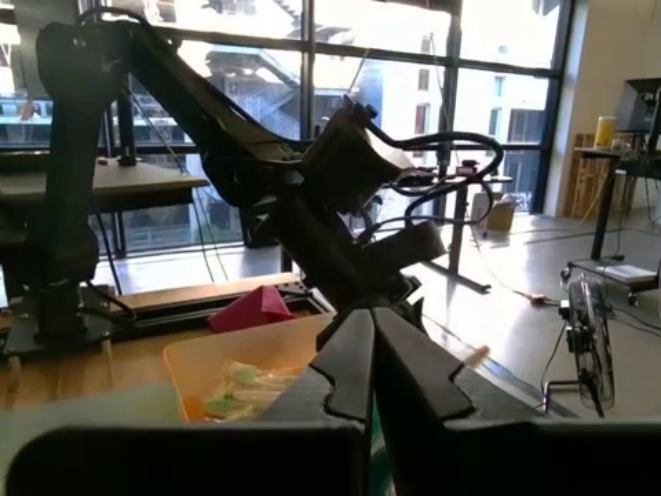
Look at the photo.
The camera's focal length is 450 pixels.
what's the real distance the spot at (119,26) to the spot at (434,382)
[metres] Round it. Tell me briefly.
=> Looks like 0.5 metres.
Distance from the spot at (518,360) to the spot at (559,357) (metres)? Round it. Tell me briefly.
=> That's roughly 0.2 metres.
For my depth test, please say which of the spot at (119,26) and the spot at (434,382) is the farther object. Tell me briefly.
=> The spot at (119,26) is the farther one.
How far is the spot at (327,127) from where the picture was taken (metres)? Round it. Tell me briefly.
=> Maybe 0.4 metres.
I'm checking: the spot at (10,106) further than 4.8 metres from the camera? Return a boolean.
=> false
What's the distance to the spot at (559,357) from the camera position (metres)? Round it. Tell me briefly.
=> Around 2.2 metres.
